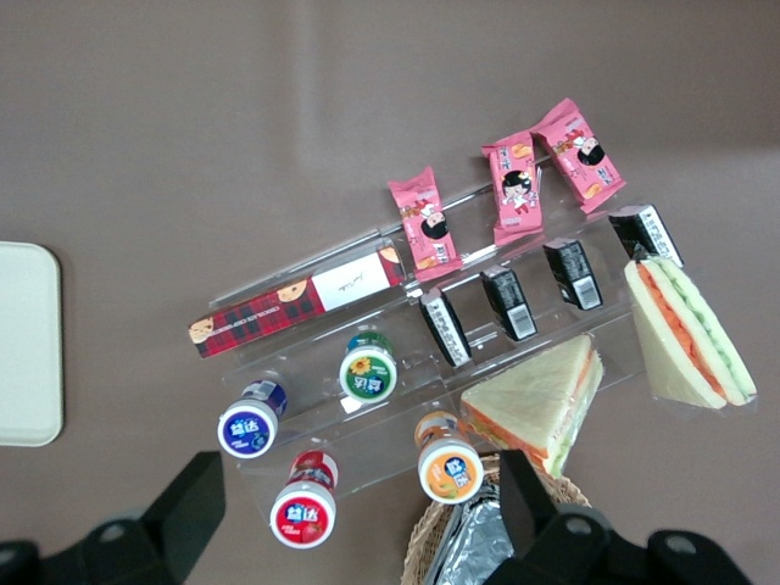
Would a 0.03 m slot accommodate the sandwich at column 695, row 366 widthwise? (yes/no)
No
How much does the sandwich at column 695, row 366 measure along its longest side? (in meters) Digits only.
0.145
